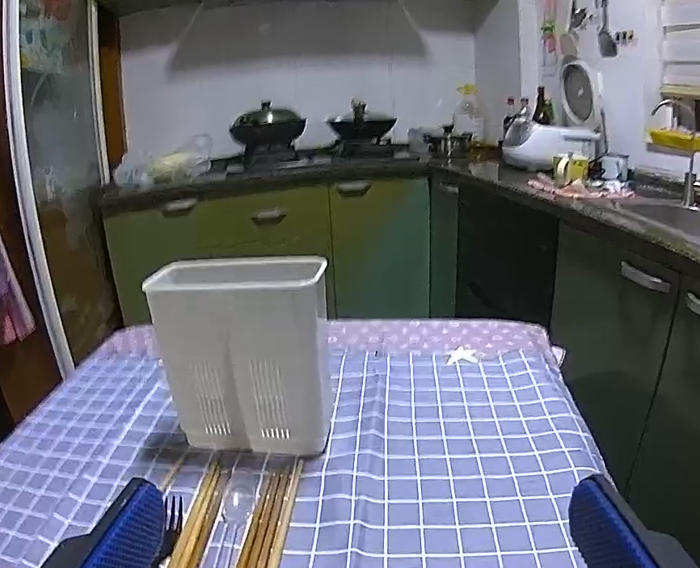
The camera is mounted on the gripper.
Of the two, the surface at column 292, row 209 and the surface at column 548, row 294, which is closest to the camera? Answer: surface at column 548, row 294
Of the two, the surface at column 675, row 43 and the surface at column 248, row 96, which is closest to the camera? Answer: surface at column 675, row 43
Of the two, the surface at column 598, row 60 and the surface at column 510, row 187, which is closest to the camera? Answer: surface at column 510, row 187
what is distance of the surface at column 220, row 220 to the camera
In centimetres, please. Answer: 183
Distance between the surface at column 248, row 96 and the surface at column 598, row 60 please
In centimetres, please. Answer: 152
I need the actual distance from the surface at column 292, row 209 to the surface at column 675, row 43, not the on-screen one. In centimetres, please. Answer: 152
